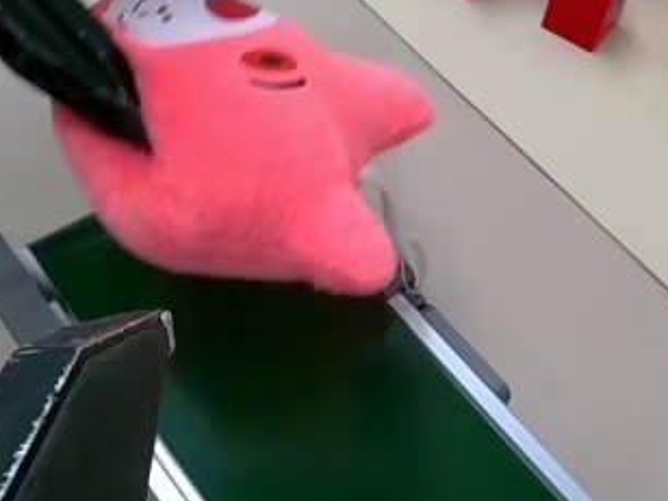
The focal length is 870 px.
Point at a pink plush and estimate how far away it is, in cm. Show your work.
Pixel: (265, 122)
Opposite edges: (206, 273), (268, 14)
Size in the image = sqrt((268 - 206)^2 + (273 - 14)^2) = 266 px
Physical size: about 6.4 cm
Distance from the camera = focal length * physical size / size in the image = 870 * 6.4 / 266 = 20.9 cm
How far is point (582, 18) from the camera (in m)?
0.425
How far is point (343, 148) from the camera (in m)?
0.211
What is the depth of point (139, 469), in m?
0.091
